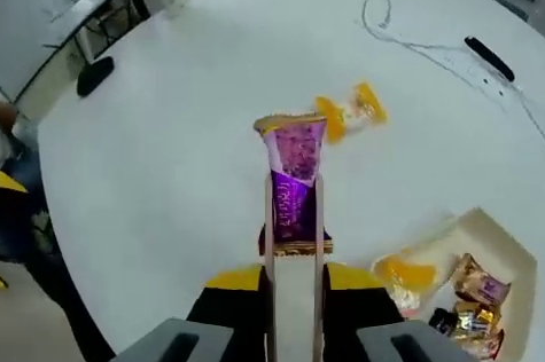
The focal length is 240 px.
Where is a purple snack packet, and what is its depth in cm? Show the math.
Position in the image: (293, 138)
Opposite edges: (289, 116), (289, 254)
Size in the image = 254 - 116 = 138 px
Physical size ≈ 7.6 cm
Depth = focal length * physical size / size in the image = 240 * 7.6 / 138 = 13.2 cm
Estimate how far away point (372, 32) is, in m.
0.345
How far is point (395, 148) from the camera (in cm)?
24.3
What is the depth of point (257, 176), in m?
0.237
